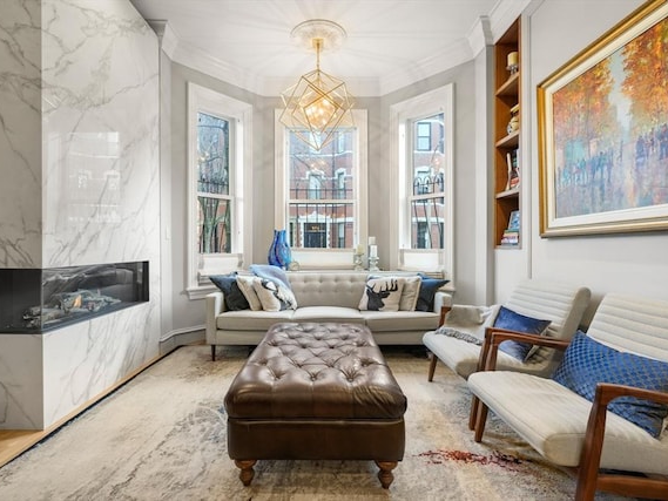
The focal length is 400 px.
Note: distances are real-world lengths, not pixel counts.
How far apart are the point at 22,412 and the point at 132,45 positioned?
8.97 feet

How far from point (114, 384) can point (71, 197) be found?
1.38 m

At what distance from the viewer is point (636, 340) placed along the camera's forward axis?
183 centimetres

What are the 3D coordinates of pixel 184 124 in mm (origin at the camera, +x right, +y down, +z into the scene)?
(-1543, -1298, 4130)

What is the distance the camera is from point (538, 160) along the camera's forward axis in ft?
9.83

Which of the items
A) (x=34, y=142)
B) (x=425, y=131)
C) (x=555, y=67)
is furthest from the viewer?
(x=425, y=131)

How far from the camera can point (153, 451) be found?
2.01m

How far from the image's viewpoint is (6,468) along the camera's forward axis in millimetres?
1843

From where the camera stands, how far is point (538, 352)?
2325 mm

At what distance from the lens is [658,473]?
1428 millimetres

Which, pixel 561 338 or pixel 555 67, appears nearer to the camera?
pixel 561 338

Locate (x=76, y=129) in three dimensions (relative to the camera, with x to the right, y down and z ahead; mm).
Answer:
(-1656, -778, 2552)

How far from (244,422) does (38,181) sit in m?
1.82

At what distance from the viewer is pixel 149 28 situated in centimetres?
351

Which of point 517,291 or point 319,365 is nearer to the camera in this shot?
point 319,365

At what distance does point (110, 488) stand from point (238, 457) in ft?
1.86

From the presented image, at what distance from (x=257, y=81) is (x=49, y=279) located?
3.28 metres

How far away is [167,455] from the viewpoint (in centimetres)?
197

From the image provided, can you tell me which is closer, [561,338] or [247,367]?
[247,367]

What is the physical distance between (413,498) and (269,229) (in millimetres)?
3569

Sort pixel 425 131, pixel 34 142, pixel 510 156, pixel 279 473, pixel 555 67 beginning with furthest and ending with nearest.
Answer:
pixel 425 131, pixel 510 156, pixel 555 67, pixel 34 142, pixel 279 473

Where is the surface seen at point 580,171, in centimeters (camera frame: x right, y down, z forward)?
(150, -48, 250)

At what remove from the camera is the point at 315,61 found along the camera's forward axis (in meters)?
4.46
